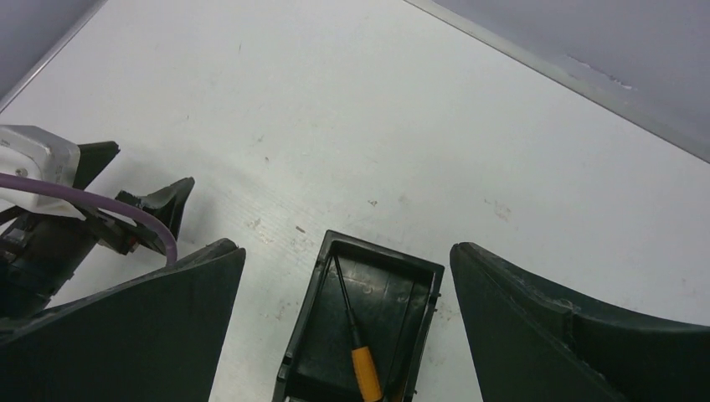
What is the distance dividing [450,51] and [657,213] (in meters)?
0.34

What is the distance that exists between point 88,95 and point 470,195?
1.624 feet

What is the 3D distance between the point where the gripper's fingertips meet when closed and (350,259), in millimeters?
273

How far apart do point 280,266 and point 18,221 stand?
0.760 feet

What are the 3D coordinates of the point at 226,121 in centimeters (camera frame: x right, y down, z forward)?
(-15.8, -9.9, 45.5)

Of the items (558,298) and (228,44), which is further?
(228,44)

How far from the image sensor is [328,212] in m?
0.43

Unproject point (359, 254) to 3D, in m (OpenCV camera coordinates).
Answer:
(0.008, 0.056, 0.381)

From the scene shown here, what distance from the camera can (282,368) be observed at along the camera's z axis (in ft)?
1.05

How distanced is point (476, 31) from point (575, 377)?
1.763 ft

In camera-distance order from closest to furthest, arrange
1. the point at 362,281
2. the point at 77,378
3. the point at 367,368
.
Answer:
the point at 77,378, the point at 367,368, the point at 362,281

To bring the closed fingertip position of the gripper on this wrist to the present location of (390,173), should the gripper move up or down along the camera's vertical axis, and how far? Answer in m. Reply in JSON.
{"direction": "up", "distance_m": 0.051}

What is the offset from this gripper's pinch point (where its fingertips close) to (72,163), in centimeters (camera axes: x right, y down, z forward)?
(-19.5, -4.4, 10.5)

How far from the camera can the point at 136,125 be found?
0.45m

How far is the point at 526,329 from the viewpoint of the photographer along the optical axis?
0.277 feet

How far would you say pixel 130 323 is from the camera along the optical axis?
2.90 inches

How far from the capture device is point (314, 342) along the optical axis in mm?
396

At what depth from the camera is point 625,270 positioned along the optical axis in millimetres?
437

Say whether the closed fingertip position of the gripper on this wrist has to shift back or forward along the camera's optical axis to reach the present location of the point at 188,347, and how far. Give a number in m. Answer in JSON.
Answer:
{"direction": "back", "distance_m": 0.049}

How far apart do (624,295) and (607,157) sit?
175 millimetres

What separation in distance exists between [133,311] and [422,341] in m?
0.30

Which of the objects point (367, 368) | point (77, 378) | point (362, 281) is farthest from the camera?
point (362, 281)

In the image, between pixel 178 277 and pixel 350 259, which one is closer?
pixel 178 277

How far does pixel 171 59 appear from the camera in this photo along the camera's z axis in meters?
0.47

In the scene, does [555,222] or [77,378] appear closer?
[77,378]

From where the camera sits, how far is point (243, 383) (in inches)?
15.15

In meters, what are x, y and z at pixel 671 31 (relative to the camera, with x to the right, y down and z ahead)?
(0.355, -0.188, 0.399)
